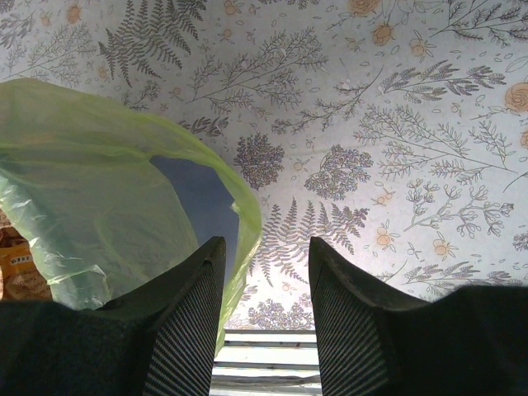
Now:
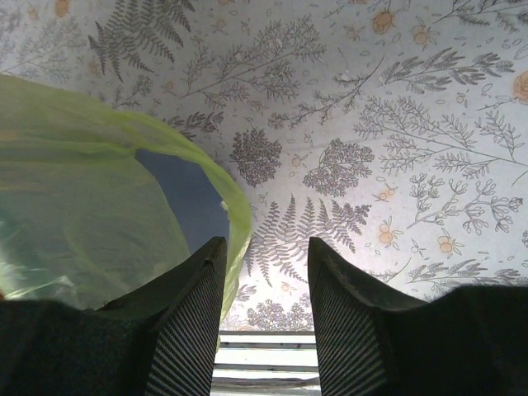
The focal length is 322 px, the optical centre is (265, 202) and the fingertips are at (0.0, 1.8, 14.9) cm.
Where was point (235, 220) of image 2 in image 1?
[247, 221]
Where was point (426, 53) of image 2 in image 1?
[423, 64]
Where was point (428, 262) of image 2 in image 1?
[424, 264]
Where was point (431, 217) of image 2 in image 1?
[426, 221]
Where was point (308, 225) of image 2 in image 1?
[309, 227]
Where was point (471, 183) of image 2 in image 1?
[465, 189]
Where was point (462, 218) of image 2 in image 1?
[456, 222]
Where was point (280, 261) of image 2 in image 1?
[281, 261]
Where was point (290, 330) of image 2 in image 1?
[290, 329]
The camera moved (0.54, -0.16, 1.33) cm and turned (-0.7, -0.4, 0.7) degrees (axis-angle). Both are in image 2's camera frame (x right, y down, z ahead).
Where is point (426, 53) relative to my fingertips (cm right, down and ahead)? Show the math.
In image 1: (423, 64)
Lens distortion: small
Without the rotation = (423, 64) rotated by (0.7, 0.4, -0.7) degrees = (425, 57)
Parallax in y = 57 - 53 = 4 px, too small to triangulate
Depth ≈ 29.8 cm
Right of the camera ≈ 15.2 cm
Down from the camera ≈ -14.1 cm
From the fingertips = (right, down, depth) - fingertips = (15.2, -14.1, 29.8) - (0.0, 1.8, 14.9) = (15.2, -15.9, 14.9) cm
Would the fingertips close on that exact spot? no
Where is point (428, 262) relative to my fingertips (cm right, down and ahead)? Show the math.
In image 1: (424, 264)
Lens distortion: small
Without the rotation = (424, 264) rotated by (0.7, 0.4, -0.7) degrees = (427, 258)
Parallax in y = 258 - 262 = -4 px, too small to triangulate
Depth ≈ 33.1 cm
Right of the camera ≈ 17.0 cm
Down from the camera ≈ 6.3 cm
From the fingertips = (right, down, depth) - fingertips = (17.0, 6.3, 33.1) - (0.0, 1.8, 14.9) = (17.0, 4.5, 18.2) cm
Would the fingertips close on that exact spot? no
